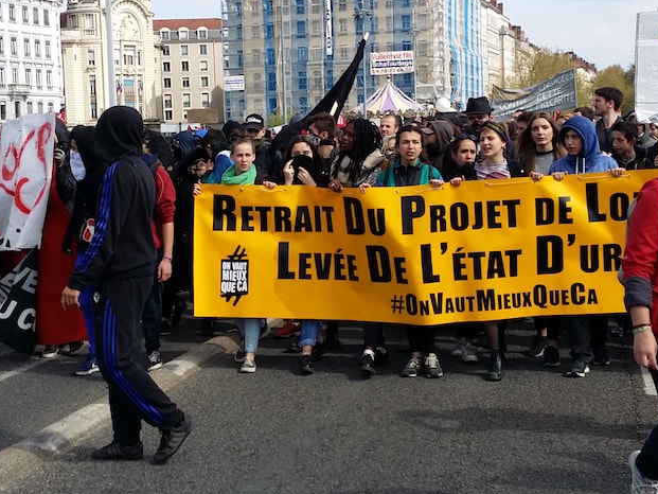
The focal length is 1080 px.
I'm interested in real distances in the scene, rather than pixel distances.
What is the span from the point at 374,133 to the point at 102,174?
7.79ft

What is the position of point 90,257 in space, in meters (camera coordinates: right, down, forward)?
(-1.26, 0.05, 5.69)

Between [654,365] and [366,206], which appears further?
[366,206]

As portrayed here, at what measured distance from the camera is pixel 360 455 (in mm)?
6091

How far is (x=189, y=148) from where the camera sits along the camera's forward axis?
14414 millimetres

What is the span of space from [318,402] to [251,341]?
1.34 m

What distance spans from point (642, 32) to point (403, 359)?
17.2ft

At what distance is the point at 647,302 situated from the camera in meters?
4.39

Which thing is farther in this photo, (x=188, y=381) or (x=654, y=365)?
(x=188, y=381)

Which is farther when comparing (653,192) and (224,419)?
(224,419)

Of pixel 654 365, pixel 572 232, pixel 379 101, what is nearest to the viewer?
pixel 654 365

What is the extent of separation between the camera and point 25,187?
9.26 meters

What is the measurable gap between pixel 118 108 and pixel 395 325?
529 cm

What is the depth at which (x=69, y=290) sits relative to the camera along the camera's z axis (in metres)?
5.72

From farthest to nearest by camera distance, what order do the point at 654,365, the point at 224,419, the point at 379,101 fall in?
the point at 379,101 → the point at 224,419 → the point at 654,365

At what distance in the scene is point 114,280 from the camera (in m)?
5.76

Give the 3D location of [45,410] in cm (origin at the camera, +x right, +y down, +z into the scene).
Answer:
(-193, 112, 735)

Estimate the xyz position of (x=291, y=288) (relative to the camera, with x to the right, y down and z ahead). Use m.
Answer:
(-0.30, 0.34, 8.74)

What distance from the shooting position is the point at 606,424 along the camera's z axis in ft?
22.0

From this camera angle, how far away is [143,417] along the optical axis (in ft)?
19.5

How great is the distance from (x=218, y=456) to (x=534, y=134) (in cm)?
409

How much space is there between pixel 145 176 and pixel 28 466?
1709 mm

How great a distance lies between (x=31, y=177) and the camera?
30.3ft
